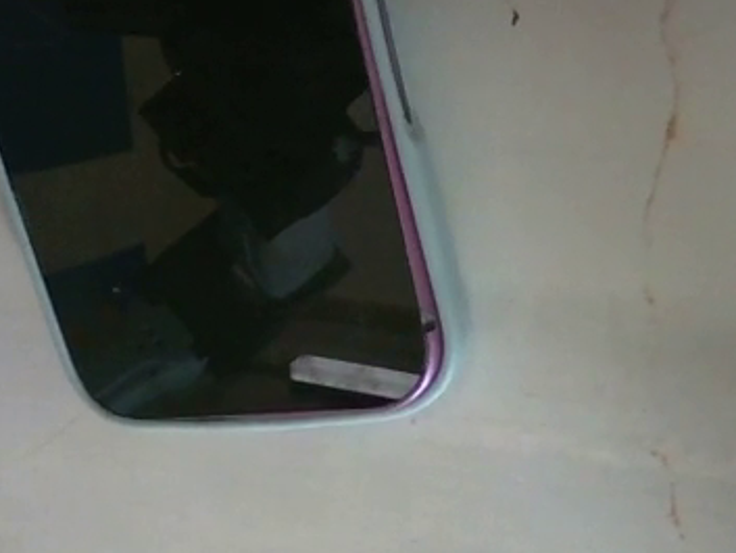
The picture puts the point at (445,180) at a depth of 12 cm.
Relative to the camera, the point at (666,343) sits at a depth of 12 cm.
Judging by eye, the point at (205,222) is 14 cm from the camera.
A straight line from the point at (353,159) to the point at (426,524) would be 6 cm long.
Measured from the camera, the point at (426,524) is 14 cm away.
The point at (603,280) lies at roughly 12 cm from the camera.
